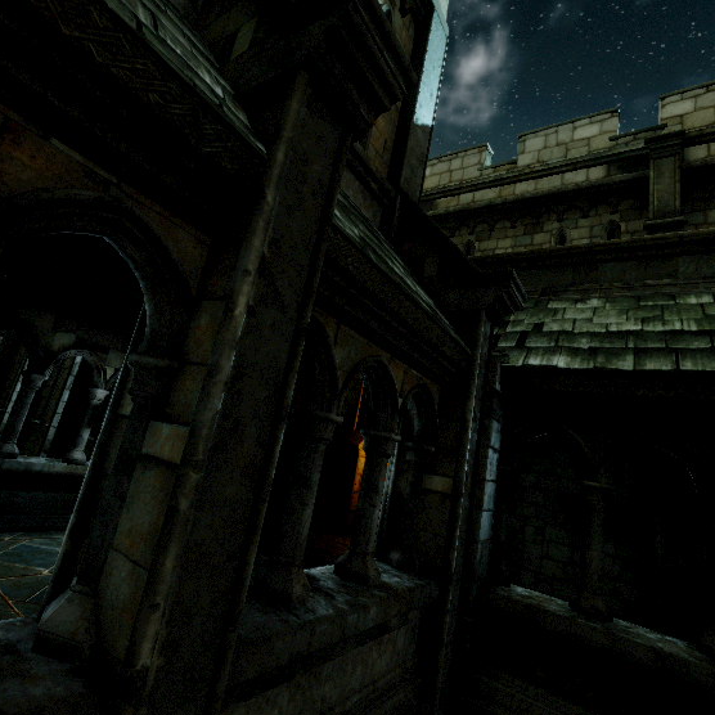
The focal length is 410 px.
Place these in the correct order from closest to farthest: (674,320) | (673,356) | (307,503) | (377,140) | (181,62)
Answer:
(181,62), (307,503), (673,356), (674,320), (377,140)

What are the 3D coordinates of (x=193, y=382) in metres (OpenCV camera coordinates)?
(-0.74, 0.11, 1.83)

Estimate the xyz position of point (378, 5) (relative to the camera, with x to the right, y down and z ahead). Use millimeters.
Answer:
(105, -1814, 2091)

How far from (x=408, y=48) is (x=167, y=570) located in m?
7.59

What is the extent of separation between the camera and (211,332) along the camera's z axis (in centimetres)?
187

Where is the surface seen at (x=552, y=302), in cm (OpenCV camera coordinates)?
(271, -77, 582)

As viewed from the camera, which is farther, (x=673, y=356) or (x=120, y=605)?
(x=673, y=356)

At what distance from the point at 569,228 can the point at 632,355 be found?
6483 millimetres

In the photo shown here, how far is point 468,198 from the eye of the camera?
11.2 metres

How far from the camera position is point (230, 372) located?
1798 millimetres

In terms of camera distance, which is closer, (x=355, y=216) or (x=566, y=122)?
(x=355, y=216)

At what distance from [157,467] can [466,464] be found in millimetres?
3229

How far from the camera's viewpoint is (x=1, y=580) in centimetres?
427

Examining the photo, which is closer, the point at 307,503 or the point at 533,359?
the point at 307,503

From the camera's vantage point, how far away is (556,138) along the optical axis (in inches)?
407

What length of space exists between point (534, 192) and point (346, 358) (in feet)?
30.5

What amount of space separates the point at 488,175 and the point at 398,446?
9.22m

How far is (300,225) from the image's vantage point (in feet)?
7.03

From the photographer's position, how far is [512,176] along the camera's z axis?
415 inches

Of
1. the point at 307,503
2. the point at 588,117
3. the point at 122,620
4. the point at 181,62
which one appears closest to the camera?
the point at 122,620

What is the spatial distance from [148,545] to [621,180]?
36.3 ft

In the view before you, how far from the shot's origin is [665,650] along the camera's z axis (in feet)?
11.6

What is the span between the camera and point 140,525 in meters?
1.73
